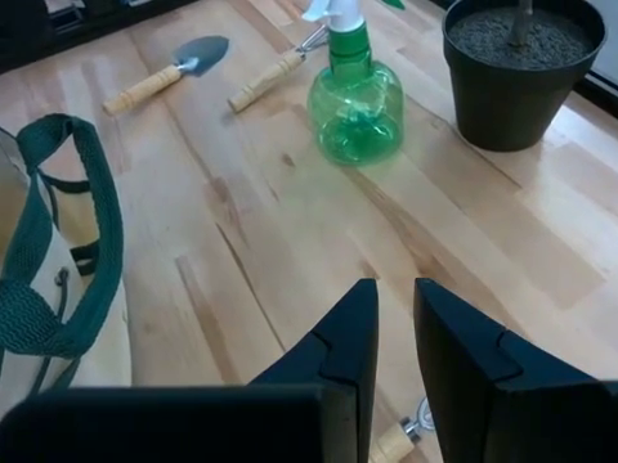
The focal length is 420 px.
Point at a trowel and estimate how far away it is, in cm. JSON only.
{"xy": [198, 55], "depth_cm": 50.9}
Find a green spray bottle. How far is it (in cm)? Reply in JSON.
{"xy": [355, 94], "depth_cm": 34.4}
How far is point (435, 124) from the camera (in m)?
0.405
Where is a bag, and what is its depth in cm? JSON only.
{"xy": [40, 323], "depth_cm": 16.3}
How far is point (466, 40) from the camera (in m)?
0.334
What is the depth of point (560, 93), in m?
0.311
